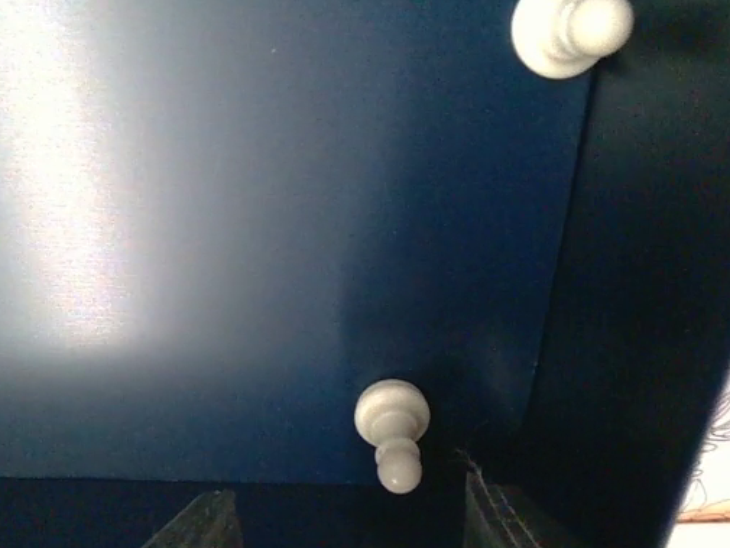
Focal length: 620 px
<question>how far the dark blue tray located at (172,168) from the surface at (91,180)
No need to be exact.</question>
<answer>15 mm</answer>
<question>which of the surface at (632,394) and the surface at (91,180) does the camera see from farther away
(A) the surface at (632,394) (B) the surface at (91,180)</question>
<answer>B</answer>
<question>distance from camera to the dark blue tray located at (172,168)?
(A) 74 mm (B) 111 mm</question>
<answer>B</answer>
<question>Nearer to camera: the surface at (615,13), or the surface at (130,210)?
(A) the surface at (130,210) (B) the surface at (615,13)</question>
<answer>B</answer>
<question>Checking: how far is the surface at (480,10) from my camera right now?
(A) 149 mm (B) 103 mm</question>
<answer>B</answer>
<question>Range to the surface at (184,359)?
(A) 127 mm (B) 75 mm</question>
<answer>A</answer>
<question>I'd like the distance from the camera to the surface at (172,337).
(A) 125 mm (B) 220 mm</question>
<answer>A</answer>
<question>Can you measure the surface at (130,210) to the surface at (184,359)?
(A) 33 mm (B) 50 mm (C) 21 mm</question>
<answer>A</answer>
